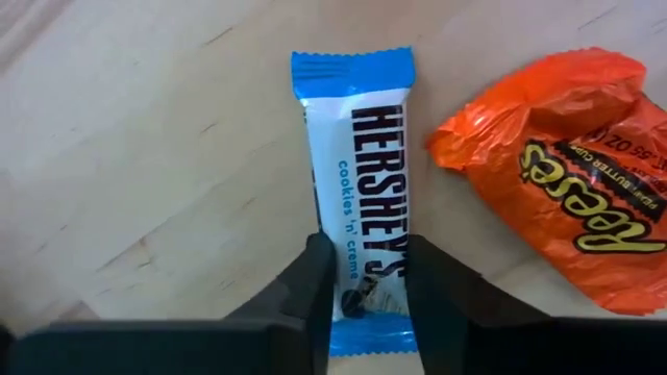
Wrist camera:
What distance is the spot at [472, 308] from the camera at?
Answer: 2.4 inches
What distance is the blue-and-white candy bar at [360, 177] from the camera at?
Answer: 3.5 inches
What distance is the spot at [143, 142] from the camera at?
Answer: 4.1 inches
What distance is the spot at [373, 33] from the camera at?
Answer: 3.7 inches
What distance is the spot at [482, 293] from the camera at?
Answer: 2.6 inches
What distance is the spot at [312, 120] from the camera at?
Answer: 3.4 inches
